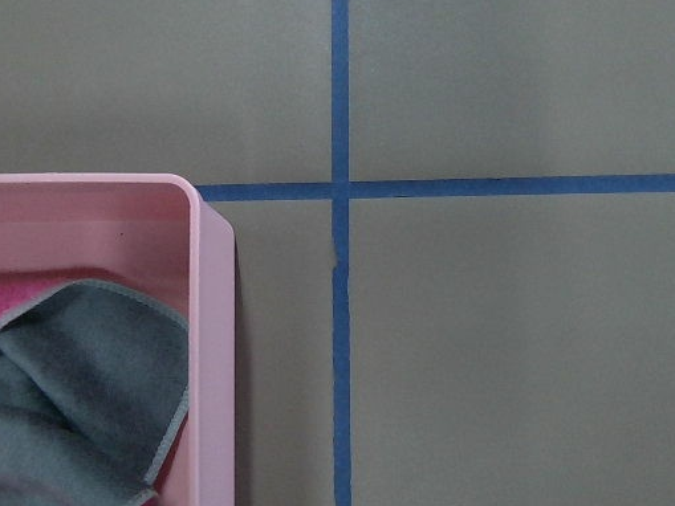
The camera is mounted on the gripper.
So how far away from us is the point at [544, 192] in this picture?

14 in.

Tell me how far into the scene the point at [434, 370] sits, measured from the camera.

14 in.

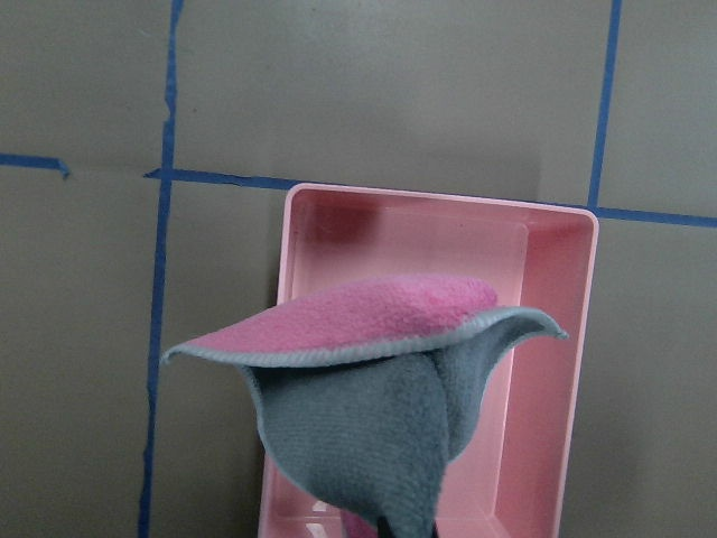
So how far away from us is the point at [398, 113] in this picture?

19 in.

Tell me how far into the scene the point at [685, 220] sits, measured from the camera.

21 in.

